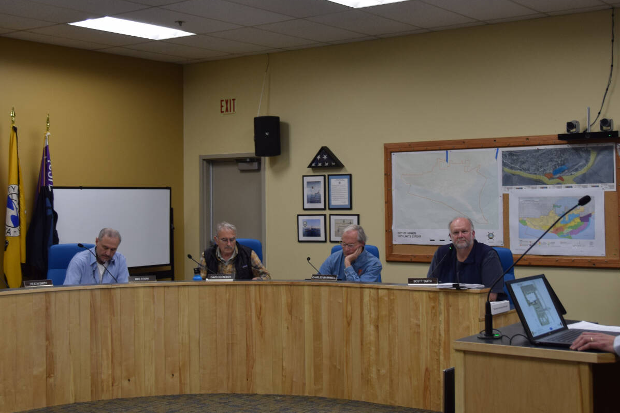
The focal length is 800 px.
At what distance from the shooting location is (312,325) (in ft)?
17.0

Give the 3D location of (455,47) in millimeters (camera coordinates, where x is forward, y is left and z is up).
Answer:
(6813, -1261, 1374)

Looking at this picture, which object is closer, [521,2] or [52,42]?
[521,2]

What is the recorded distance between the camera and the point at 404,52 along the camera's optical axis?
7127mm

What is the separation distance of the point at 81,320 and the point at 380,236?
9.96ft

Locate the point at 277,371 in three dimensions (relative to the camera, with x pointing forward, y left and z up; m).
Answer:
(5.29, 0.21, -1.08)

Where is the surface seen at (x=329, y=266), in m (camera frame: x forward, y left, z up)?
(5.74, -0.14, -0.43)

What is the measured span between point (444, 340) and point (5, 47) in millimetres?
4782

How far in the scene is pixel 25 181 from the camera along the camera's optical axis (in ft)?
23.7

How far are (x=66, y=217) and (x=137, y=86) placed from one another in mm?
1629

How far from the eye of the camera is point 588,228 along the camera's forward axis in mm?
6149

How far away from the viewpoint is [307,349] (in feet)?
17.1

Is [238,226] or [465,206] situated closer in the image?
[465,206]

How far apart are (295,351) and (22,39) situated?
3994mm

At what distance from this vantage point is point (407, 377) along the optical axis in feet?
15.9

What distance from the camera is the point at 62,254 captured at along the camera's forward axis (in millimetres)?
6208

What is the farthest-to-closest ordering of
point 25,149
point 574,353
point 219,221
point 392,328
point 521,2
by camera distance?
point 219,221 > point 25,149 > point 521,2 > point 392,328 > point 574,353

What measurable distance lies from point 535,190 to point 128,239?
389cm

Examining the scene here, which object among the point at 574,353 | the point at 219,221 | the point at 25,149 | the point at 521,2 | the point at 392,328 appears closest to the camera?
the point at 574,353

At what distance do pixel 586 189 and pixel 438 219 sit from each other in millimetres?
1310

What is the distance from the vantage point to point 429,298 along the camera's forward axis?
4.73 m

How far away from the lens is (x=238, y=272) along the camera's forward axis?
587 cm

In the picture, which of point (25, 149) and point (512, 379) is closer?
point (512, 379)
